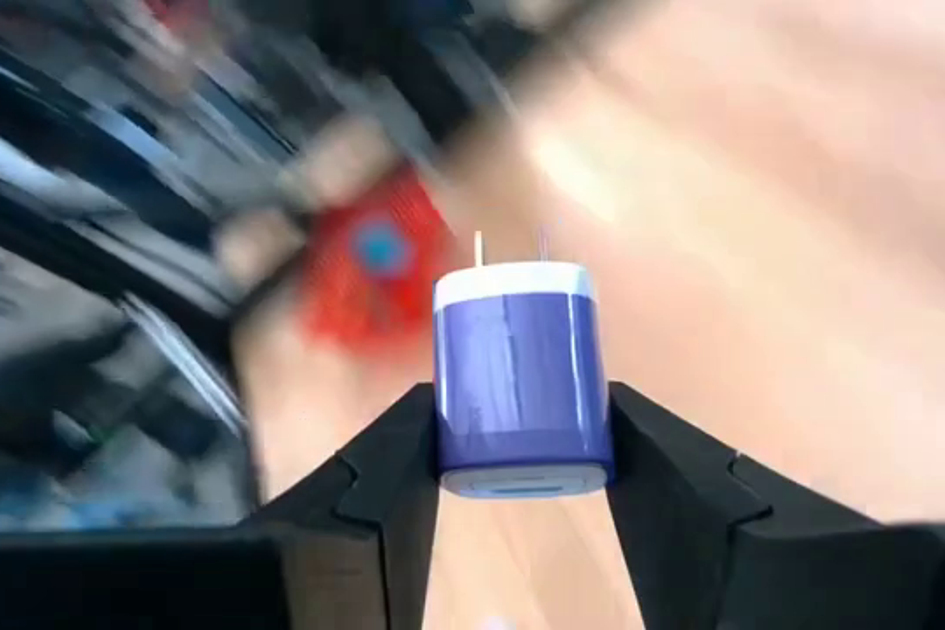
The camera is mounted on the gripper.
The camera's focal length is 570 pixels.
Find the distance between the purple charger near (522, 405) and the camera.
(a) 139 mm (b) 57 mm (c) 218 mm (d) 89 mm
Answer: d
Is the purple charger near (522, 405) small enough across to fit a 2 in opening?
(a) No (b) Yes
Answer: b
